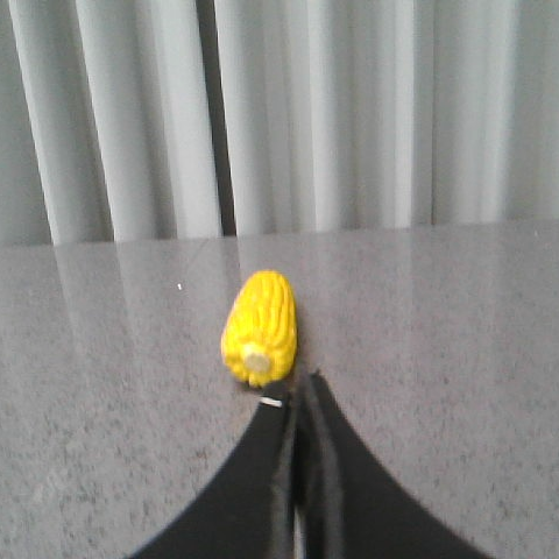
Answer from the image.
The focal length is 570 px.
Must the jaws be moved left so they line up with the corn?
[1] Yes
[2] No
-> 1
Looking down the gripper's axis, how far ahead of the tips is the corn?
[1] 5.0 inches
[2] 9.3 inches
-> 2
